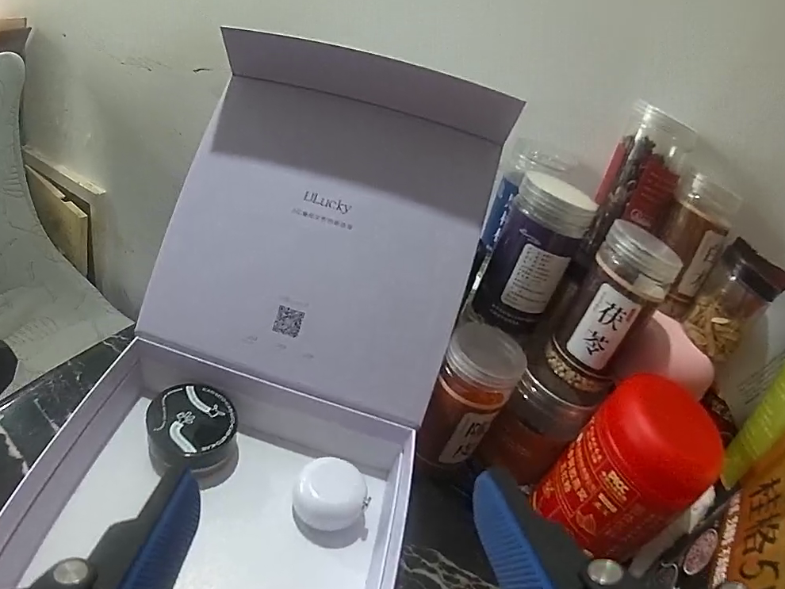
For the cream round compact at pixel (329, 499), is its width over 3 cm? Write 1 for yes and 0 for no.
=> 1
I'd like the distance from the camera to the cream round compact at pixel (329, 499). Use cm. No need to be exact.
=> 30 cm
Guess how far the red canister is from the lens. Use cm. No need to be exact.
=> 25 cm
